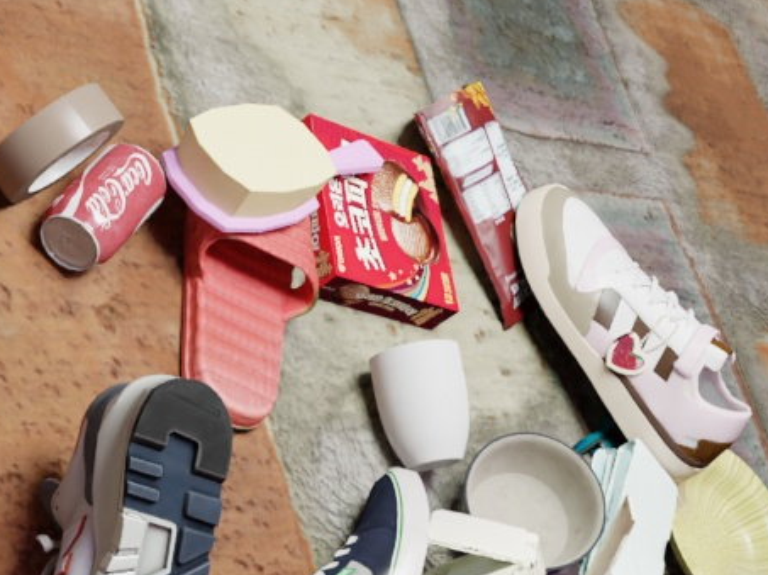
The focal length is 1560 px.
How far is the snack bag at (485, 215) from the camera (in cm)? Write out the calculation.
Edges: (432, 102), (523, 314)
True size across the line of sight ≈ 20.8 cm
Size in the image = √((523 − 432)² + (314 − 102)²) = 231 px
Distance = focal length × true size / size in the image = 1560 × 20.8 / 231 = 140.5 cm
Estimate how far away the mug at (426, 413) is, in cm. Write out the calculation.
Edges: (426, 339), (426, 473)
True size across the line of sight ≈ 10.5 cm
Size in the image = 473 − 339 = 134 px
Distance = focal length × true size / size in the image = 1560 × 10.5 / 134 = 122.2 cm
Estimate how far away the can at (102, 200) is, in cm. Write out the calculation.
Edges: (153, 155), (52, 263)
True size across the line of sight ≈ 10.2 cm
Size in the image = √((153 − 52)² + (263 − 155)²) = 148 px
Distance = focal length × true size / size in the image = 1560 × 10.2 / 148 = 107.5 cm
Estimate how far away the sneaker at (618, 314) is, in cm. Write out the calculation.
Edges: (536, 188), (716, 458)
True size across the line of sight ≈ 28.5 cm
Size in the image = √((716 − 536)² + (458 − 188)²) = 324 px
Distance = focal length × true size / size in the image = 1560 × 28.5 / 324 = 137.2 cm
